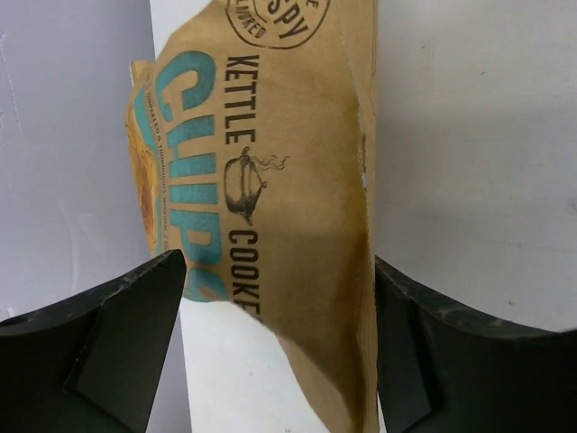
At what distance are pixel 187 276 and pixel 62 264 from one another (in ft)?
0.842

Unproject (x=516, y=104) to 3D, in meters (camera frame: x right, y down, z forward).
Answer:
(0.103, -0.051, 0.154)

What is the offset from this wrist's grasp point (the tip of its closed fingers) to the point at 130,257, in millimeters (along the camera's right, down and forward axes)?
(-162, 25, 240)

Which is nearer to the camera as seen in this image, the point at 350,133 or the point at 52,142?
the point at 350,133

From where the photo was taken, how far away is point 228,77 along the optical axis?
0.427 feet

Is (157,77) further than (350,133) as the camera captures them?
Yes

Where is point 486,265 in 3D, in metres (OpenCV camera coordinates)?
(0.101, 0.023, 0.173)

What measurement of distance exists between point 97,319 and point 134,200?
32.8 centimetres

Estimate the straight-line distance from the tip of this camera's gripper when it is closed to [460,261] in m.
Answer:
0.102

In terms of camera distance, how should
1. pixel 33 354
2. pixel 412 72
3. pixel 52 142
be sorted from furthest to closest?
pixel 52 142 > pixel 412 72 > pixel 33 354

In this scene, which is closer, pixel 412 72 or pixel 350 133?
pixel 350 133

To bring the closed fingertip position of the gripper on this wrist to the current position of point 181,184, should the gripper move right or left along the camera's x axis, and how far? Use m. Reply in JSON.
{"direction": "left", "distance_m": 0.035}

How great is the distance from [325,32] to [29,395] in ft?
0.411

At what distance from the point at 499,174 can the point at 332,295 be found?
105 millimetres

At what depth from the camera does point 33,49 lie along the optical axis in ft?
0.994

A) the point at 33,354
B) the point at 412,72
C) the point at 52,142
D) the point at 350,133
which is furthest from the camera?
the point at 52,142

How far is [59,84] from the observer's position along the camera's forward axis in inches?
12.61

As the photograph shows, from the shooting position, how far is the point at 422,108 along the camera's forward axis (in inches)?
7.11

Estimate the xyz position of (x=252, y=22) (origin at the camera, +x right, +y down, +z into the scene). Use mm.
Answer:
(-11, -73, 131)

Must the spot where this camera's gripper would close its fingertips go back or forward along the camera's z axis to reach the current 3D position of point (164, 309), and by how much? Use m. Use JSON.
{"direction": "back", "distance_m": 0.023}

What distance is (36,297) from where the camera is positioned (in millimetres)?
327

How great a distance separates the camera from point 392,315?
101 millimetres

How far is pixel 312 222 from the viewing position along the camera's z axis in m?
0.119

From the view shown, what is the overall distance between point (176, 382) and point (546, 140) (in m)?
0.457

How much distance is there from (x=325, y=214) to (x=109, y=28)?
347 mm

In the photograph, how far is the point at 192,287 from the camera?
0.152m

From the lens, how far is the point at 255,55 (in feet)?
0.418
